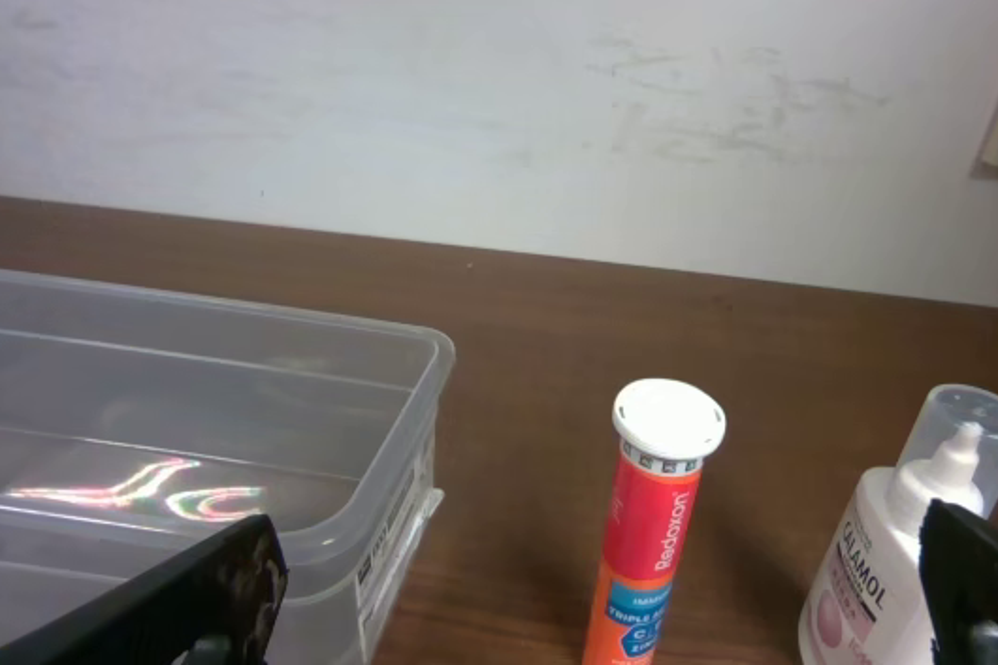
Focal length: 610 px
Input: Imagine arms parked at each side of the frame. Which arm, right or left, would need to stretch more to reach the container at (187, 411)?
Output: right
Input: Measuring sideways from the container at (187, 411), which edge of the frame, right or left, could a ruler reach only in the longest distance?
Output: right
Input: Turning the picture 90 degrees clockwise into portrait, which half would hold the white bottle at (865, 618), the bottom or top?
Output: bottom
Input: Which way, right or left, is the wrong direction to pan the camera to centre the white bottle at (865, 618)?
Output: left
